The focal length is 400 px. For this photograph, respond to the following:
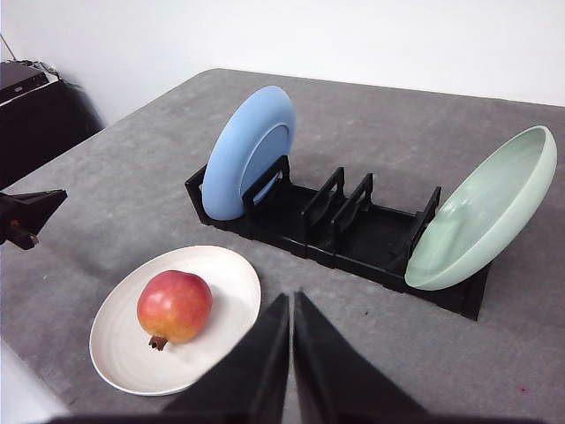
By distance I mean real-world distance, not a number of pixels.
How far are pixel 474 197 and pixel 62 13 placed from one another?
149.9 centimetres

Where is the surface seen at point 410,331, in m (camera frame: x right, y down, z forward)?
(0.127, 0.128, 0.424)

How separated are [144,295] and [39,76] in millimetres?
1443

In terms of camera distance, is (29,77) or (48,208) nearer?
(48,208)

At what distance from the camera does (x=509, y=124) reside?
0.675 meters

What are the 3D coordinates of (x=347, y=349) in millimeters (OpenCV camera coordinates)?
(13, 30, 88)

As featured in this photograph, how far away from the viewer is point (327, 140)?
736 millimetres

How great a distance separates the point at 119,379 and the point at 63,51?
1524mm

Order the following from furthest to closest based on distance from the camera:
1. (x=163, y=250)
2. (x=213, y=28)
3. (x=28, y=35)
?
(x=28, y=35) → (x=213, y=28) → (x=163, y=250)

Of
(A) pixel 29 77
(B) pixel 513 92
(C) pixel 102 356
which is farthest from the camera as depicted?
(A) pixel 29 77

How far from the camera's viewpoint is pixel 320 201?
52.8cm

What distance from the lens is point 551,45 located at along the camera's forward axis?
0.643m

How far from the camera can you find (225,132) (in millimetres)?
452

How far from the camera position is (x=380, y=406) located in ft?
0.221

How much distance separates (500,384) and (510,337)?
5.3 centimetres

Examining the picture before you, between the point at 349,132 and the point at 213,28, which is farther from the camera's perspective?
the point at 213,28

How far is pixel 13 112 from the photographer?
144.8 centimetres

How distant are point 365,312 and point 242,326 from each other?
14.2 centimetres

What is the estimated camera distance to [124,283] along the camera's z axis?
0.514 metres

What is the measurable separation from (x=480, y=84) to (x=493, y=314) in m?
0.493

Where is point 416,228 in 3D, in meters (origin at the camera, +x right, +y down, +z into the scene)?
(0.141, 0.020, 0.447)

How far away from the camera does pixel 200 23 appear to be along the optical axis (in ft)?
3.416

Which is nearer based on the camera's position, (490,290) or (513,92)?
(490,290)
